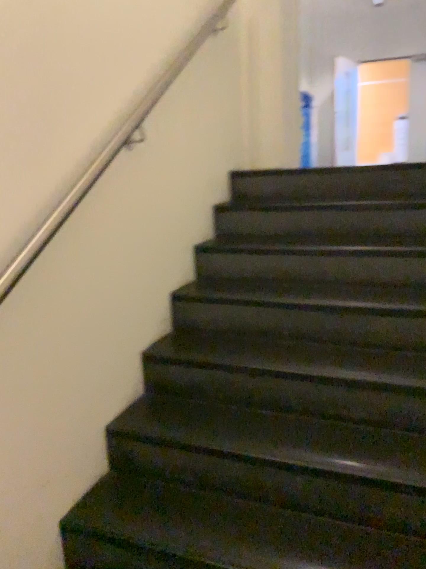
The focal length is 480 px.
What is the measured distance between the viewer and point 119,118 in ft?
5.68

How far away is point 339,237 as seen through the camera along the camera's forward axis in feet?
7.41

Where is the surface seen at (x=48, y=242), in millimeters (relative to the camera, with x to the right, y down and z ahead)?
(-458, -101, 1348)

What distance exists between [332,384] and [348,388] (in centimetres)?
5

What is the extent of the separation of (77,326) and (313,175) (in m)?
1.59

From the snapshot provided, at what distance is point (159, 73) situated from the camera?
197 cm

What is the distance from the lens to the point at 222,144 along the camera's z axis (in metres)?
2.77

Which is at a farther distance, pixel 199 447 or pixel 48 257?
pixel 199 447

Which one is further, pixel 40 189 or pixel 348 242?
pixel 348 242

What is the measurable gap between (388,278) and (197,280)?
2.80ft

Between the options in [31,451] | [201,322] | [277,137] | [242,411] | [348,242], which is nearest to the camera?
[31,451]

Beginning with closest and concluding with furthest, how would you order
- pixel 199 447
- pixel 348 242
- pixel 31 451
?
pixel 31 451 < pixel 199 447 < pixel 348 242

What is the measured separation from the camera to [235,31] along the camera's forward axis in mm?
2787

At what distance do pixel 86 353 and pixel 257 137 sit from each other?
1812mm

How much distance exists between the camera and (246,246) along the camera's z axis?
2350mm

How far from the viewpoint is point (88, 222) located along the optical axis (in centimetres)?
155

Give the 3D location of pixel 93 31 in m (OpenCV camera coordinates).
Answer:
(-0.38, -0.79, 1.54)

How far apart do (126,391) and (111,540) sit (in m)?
0.55

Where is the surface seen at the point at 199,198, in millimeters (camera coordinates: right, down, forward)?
(-64, -416, 2488)

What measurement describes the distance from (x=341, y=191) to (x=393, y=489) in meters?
1.54

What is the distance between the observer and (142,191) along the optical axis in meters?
1.90

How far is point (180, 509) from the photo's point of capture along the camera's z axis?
1.49 m
